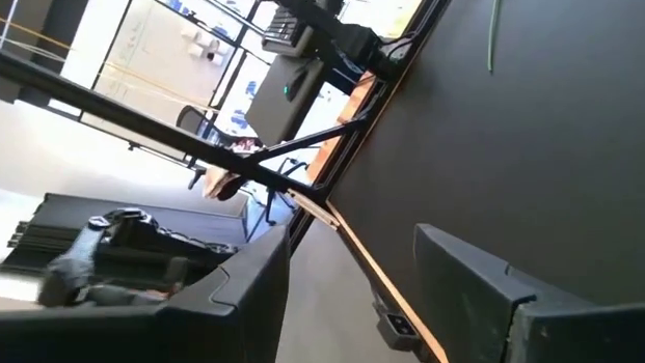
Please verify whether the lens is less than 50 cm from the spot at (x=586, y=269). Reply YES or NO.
YES
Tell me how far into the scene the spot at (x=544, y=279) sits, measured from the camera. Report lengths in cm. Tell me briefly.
The depth of the spot at (x=544, y=279) is 39.2 cm.
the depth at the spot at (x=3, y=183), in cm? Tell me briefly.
From the viewpoint of this photo, the spot at (x=3, y=183) is 317.2 cm away.
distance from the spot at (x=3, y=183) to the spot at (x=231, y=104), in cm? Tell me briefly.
Measured in 3D, the distance from the spot at (x=3, y=183) to the spot at (x=231, y=104) is 222.1 cm.
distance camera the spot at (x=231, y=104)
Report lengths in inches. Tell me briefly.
Measured from the camera, the spot at (x=231, y=104) is 135.2 in away.
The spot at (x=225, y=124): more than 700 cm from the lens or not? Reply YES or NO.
NO
